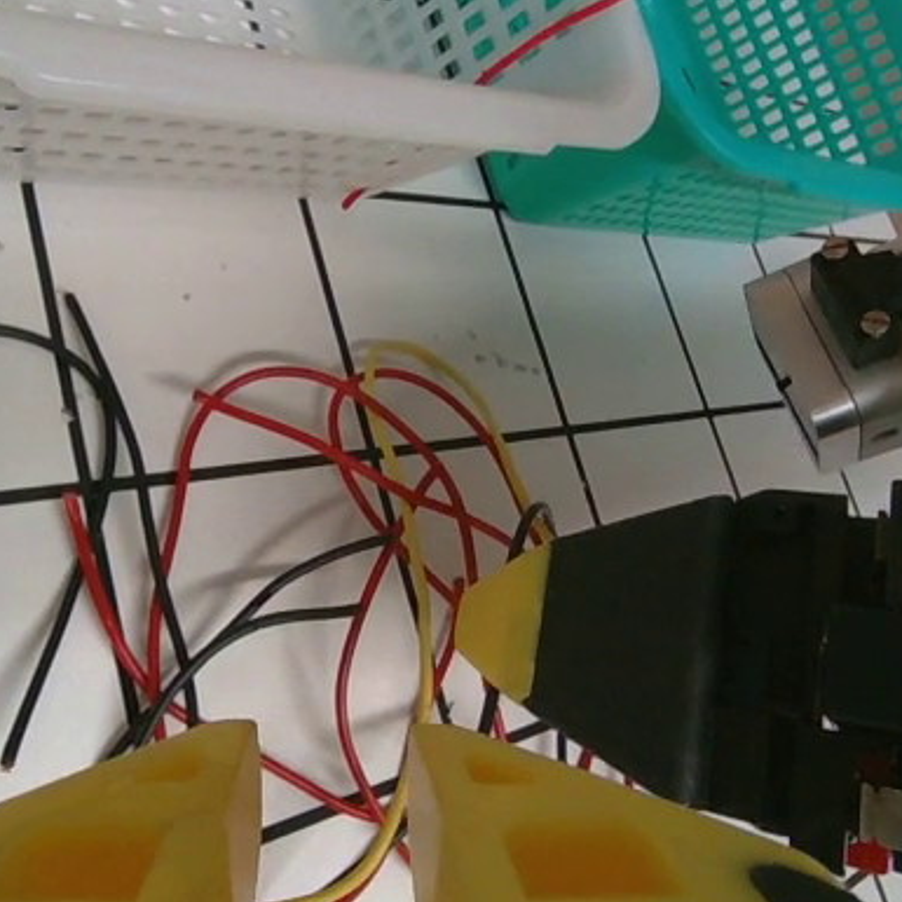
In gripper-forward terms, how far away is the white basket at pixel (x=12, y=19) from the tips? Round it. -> Roughly 10 cm.
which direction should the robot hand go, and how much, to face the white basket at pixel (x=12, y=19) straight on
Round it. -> The move is 5 cm left and 6 cm up.
